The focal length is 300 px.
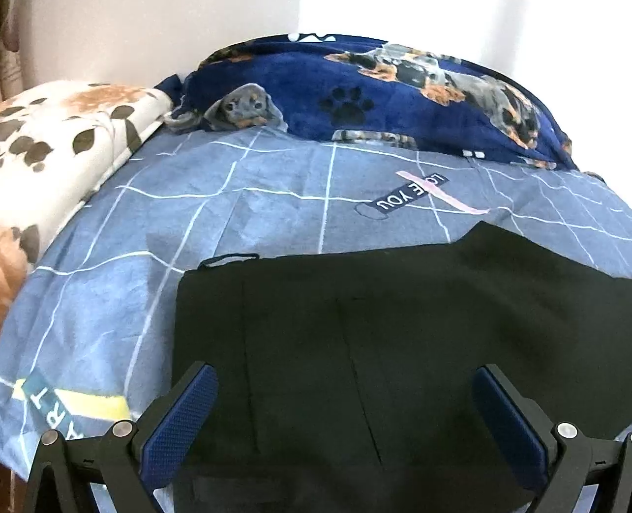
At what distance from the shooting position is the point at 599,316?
0.664 feet

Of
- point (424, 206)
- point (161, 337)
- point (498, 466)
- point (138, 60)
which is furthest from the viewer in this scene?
point (138, 60)

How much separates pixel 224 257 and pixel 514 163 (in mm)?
536

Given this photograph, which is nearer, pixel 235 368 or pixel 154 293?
pixel 235 368

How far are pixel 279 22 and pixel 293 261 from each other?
535mm

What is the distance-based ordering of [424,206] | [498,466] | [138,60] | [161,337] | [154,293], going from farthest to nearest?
[138,60]
[424,206]
[154,293]
[161,337]
[498,466]

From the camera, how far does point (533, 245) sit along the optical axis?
0.851ft

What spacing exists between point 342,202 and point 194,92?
0.396 meters

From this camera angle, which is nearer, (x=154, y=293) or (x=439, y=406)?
(x=439, y=406)

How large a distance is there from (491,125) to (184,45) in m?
0.621

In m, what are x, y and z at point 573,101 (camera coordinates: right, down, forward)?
(0.675, -0.440, 0.508)

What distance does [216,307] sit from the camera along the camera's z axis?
0.184m

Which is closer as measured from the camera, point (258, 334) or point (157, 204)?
point (258, 334)

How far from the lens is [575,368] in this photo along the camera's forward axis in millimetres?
164

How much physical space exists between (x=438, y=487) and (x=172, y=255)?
0.255 m

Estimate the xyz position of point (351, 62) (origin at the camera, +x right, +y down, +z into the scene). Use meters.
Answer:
(0.051, -0.325, 0.425)

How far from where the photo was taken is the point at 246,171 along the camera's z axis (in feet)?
1.181

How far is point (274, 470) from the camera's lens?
0.406 feet

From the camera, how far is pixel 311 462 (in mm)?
128

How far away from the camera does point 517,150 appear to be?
17.62 inches

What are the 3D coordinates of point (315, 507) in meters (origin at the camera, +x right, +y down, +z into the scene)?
(-0.003, 0.122, 0.110)

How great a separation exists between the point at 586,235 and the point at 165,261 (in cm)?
55.3

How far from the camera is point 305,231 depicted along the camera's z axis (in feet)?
0.931
